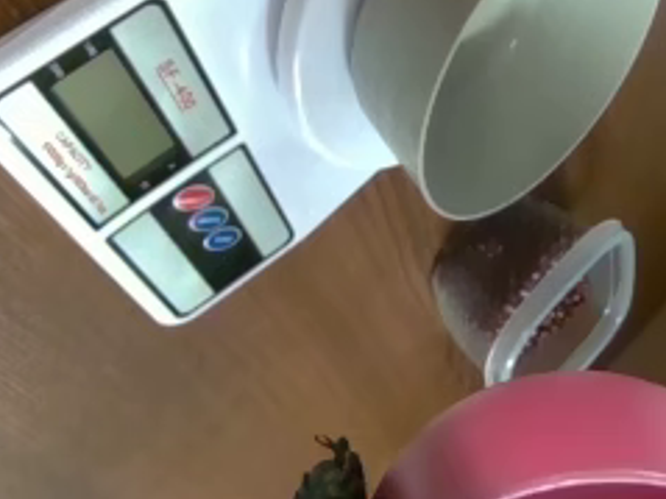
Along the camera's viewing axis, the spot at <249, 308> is 421 millimetres out.
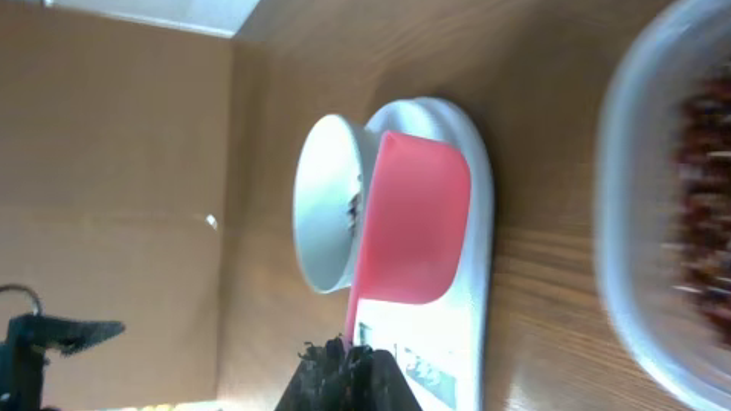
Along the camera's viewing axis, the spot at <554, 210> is 269 millimetres out.
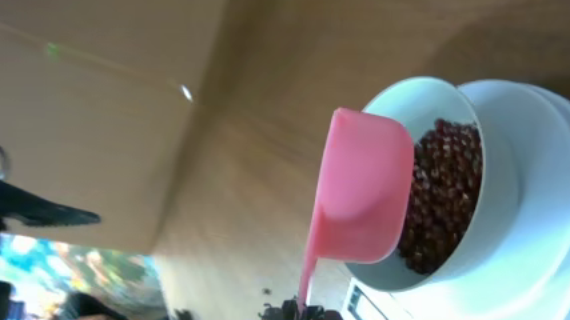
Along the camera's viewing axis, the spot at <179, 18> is 945 millimetres out.
